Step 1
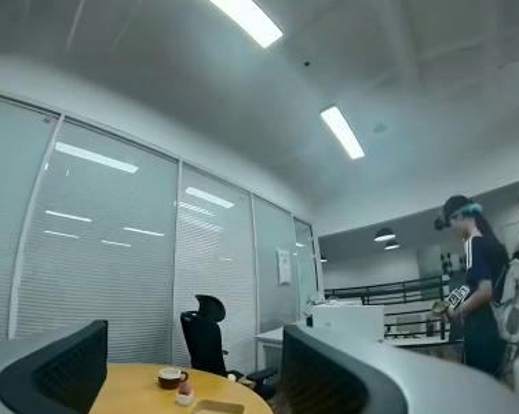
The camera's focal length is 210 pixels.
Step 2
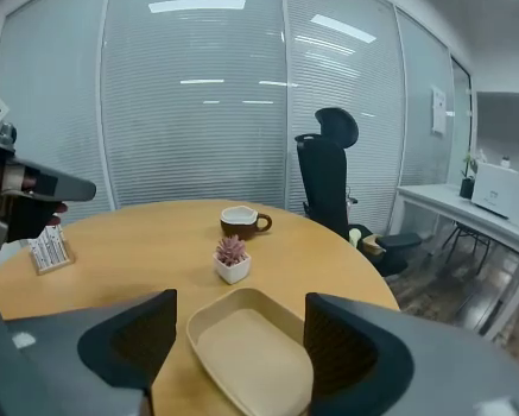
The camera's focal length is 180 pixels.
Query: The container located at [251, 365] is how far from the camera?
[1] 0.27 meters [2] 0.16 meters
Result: [2]
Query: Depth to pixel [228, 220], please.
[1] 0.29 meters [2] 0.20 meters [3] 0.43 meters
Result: [3]
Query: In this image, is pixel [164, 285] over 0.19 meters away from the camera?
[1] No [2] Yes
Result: [2]
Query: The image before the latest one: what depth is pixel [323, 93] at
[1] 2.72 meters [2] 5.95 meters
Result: [1]
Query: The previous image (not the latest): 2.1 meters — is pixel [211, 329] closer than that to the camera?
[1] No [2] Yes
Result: [2]
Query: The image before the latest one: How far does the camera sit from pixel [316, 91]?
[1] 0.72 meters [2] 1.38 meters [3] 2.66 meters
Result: [3]
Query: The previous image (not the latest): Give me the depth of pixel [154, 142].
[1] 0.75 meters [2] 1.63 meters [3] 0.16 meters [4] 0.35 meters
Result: [2]
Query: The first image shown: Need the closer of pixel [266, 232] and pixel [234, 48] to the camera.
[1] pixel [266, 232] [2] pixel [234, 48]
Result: [2]
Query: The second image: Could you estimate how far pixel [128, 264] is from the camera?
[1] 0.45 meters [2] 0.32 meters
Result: [2]
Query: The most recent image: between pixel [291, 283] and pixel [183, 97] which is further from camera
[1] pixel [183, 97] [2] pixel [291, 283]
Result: [1]
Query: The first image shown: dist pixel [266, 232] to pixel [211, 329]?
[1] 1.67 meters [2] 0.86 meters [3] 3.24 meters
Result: [1]
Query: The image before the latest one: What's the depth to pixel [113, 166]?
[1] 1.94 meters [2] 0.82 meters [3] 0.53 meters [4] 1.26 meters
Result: [4]
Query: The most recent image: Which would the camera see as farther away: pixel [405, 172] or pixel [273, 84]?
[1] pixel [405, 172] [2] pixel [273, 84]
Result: [1]
